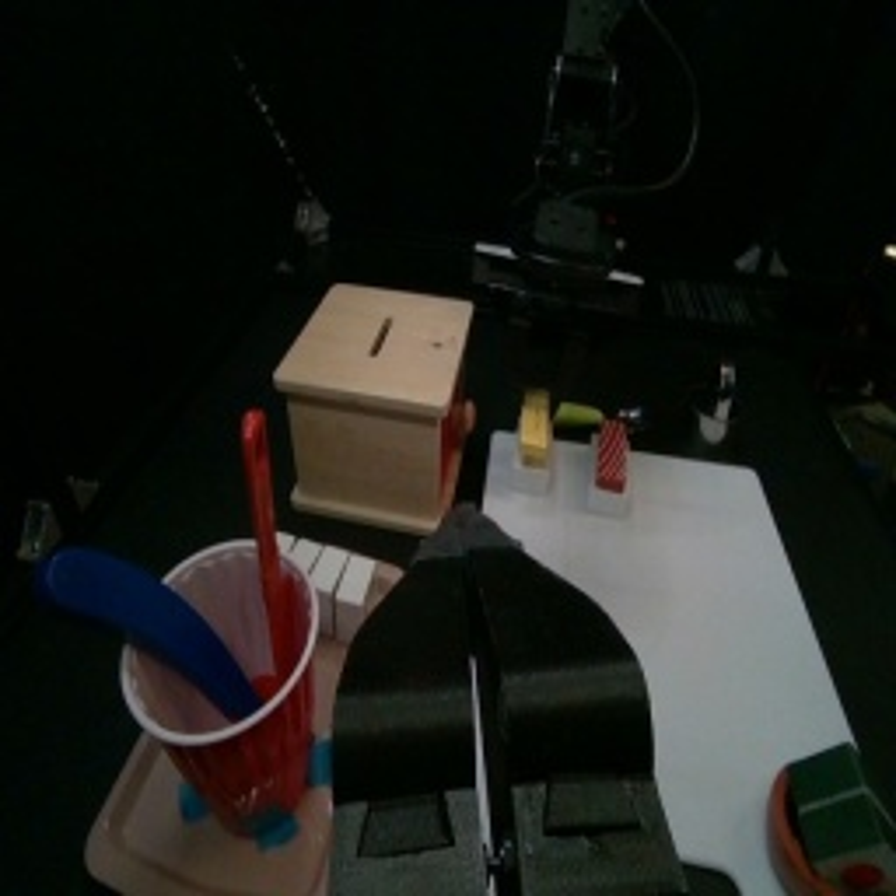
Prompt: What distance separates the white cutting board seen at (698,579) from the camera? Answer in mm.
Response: 463

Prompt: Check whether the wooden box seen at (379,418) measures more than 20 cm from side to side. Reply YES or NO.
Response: NO

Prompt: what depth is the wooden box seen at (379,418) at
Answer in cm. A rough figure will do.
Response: 46

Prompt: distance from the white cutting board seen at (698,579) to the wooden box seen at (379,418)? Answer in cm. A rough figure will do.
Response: 29

